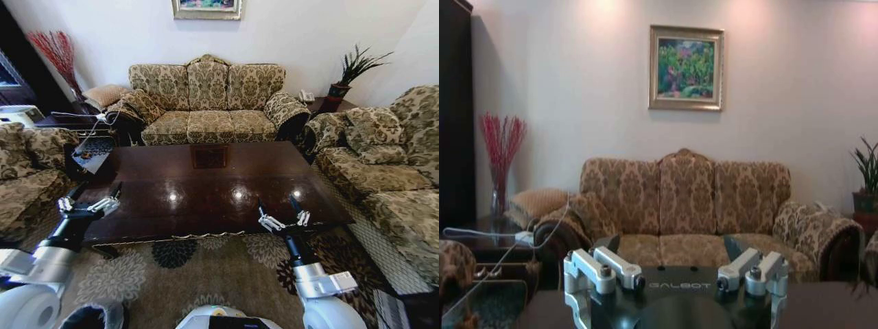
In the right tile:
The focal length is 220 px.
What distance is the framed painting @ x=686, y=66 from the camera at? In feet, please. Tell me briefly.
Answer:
The framed painting @ x=686, y=66 lies at roughly 8 feet from the camera.
